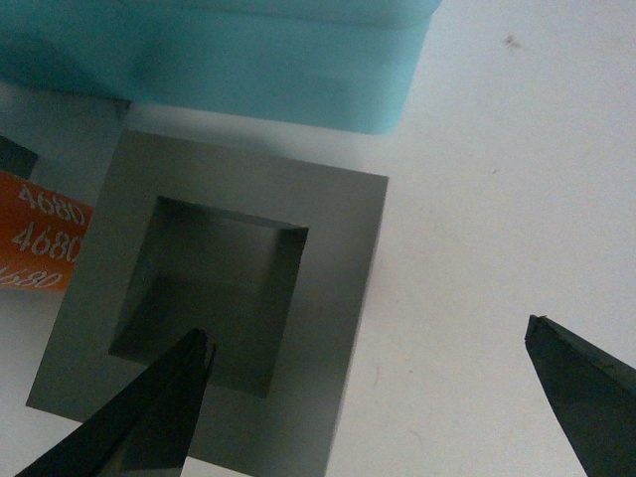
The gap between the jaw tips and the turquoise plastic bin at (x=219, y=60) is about 4.7 in.
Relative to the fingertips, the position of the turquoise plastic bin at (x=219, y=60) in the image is higher.
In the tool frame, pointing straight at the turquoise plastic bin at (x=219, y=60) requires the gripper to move up.
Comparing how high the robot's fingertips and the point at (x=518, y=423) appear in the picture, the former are higher.
